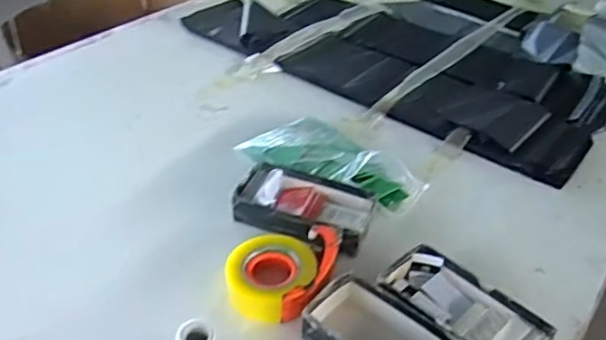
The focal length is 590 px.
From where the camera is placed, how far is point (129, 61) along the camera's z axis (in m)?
1.239

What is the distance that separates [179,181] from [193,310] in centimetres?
28.8

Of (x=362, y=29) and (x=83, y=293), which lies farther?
(x=362, y=29)

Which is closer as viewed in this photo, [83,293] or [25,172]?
[83,293]

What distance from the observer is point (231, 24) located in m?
1.334

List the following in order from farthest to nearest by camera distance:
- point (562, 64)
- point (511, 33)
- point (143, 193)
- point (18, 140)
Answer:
point (511, 33)
point (562, 64)
point (18, 140)
point (143, 193)

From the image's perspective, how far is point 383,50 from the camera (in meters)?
1.288

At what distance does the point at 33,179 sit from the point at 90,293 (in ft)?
1.041

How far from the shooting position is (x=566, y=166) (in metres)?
1.027

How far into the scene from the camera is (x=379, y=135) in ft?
3.617

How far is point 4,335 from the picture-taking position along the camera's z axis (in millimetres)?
758

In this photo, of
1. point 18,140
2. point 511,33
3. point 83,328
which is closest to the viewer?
point 83,328

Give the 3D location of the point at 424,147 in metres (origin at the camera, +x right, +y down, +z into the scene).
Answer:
(0.225, -0.041, 1.084)

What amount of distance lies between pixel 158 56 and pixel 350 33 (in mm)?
419

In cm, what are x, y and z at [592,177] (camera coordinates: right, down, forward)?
(52.2, 1.4, 103.6)

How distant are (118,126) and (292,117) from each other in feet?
1.065

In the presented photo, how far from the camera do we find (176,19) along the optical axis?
4.440ft

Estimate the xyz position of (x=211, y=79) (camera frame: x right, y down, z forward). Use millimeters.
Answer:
(-184, -184, 1220)

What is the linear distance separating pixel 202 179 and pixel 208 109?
217 mm

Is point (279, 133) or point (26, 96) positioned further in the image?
point (26, 96)

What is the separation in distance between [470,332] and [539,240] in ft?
0.758

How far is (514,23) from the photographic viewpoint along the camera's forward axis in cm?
141.2

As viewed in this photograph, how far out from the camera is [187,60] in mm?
1255
